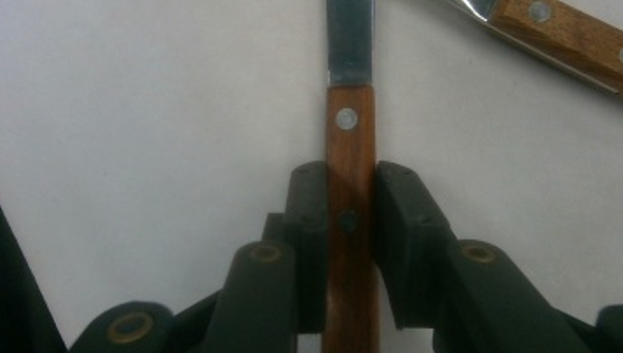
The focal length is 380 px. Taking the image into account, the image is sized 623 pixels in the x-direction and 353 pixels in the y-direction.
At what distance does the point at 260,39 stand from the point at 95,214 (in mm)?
74

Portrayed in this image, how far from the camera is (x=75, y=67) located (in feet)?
0.390

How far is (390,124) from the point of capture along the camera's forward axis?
0.113 metres

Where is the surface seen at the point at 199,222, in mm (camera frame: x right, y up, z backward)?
(-33, -14, -115)

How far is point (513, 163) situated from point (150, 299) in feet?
0.378

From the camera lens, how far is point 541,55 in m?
0.105

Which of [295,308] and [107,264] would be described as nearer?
[295,308]

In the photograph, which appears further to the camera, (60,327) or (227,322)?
(60,327)

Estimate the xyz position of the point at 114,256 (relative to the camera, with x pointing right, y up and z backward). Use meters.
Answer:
(-0.059, -0.024, -0.116)

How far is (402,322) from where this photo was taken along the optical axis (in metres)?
0.072

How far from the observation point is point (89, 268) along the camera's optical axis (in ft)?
0.380

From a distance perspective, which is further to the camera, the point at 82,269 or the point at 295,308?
the point at 82,269

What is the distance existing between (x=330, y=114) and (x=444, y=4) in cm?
5.7

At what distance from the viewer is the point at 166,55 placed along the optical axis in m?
0.118

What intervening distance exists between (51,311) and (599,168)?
6.66 inches

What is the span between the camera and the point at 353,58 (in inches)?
3.60

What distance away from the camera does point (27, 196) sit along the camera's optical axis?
0.385 ft

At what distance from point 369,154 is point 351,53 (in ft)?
0.083

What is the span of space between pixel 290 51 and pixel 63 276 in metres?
0.097

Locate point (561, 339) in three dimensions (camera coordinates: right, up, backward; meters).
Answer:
(0.032, -0.021, -0.048)

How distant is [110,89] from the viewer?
0.387 ft
